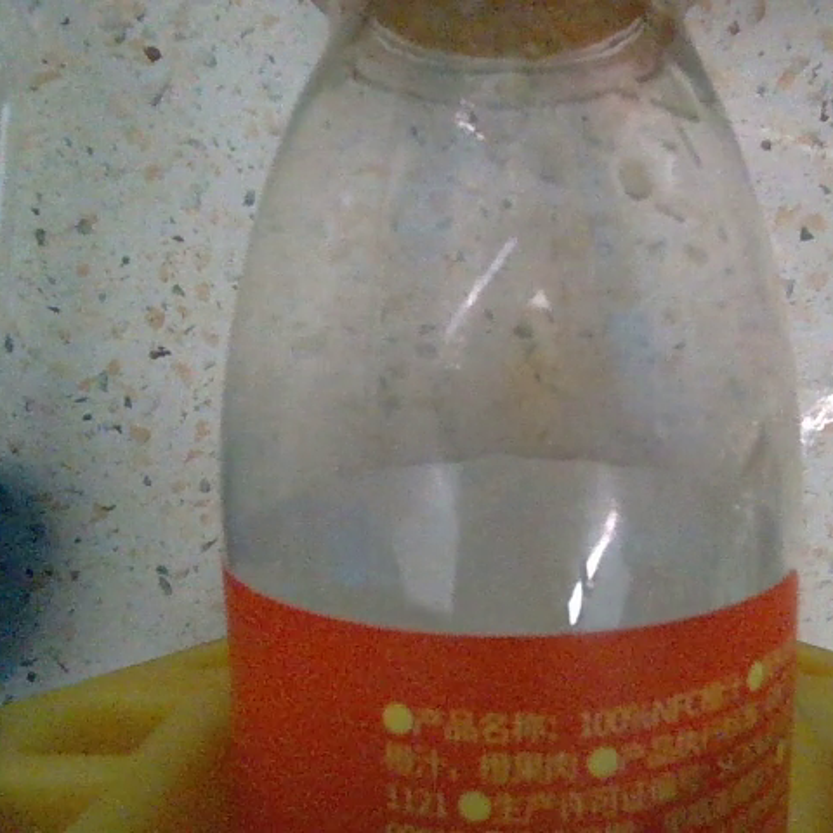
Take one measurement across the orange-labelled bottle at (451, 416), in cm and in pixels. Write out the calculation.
True span ≈ 8.3 cm
Endpoints: (223, 416), (795, 416)
Span in the image = 795 - 223 = 572 px
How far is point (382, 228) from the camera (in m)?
0.090
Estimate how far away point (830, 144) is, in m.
0.092
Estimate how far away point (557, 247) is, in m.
0.089
